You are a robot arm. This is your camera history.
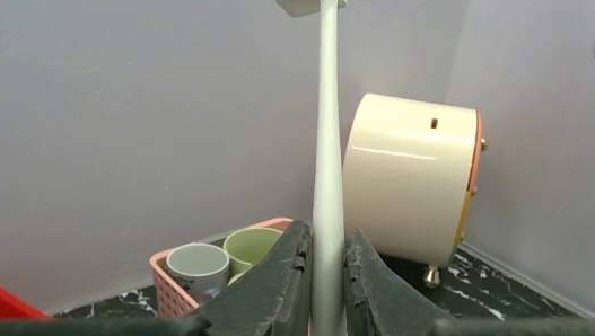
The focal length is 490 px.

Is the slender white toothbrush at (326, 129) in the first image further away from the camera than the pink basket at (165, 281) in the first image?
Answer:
no
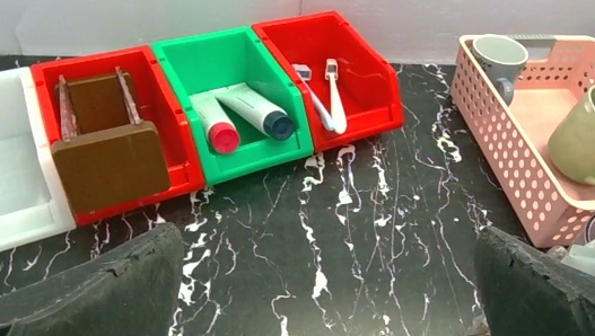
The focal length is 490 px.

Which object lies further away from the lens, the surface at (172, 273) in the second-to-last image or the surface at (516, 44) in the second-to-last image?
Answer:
surface at (516, 44) in the second-to-last image
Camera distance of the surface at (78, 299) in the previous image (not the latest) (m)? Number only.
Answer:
0.606
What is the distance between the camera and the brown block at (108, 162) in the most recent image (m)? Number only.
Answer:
0.395
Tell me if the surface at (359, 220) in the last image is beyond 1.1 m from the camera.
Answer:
no
